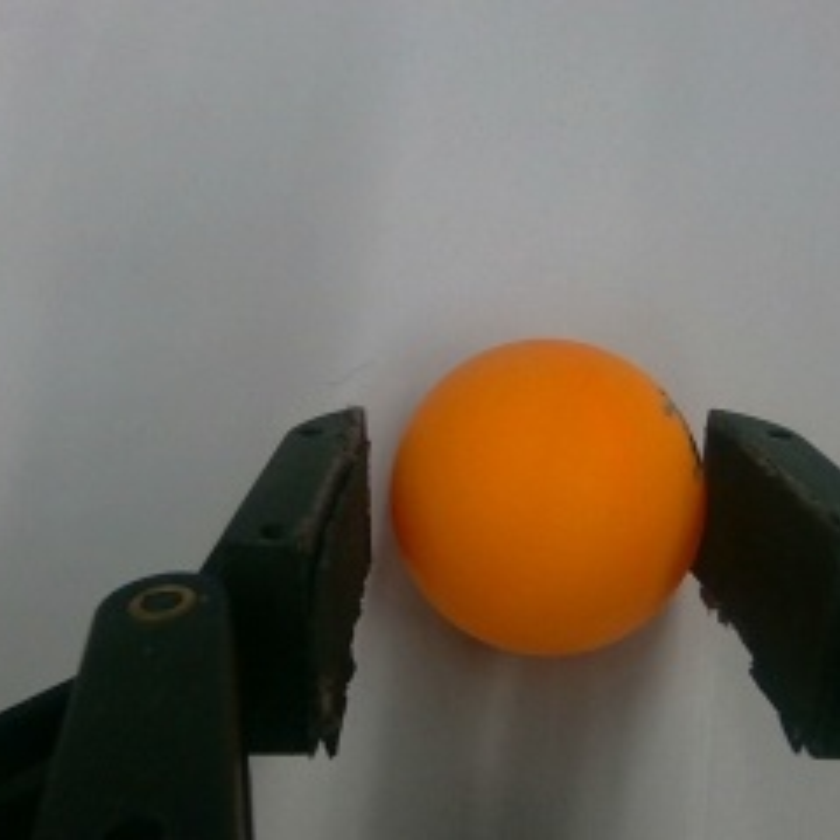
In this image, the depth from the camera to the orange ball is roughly 8 cm.
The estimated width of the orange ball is 3 cm.
